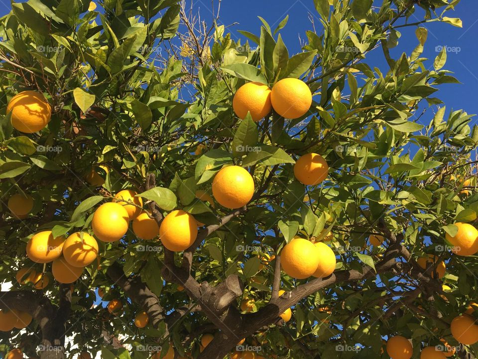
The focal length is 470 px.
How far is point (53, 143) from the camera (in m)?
0.942
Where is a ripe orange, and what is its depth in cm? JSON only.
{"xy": [29, 111], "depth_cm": 82.0}
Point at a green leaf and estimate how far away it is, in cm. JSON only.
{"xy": [245, 72], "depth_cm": 76.9}
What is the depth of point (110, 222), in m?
0.796
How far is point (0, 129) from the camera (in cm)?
81.1
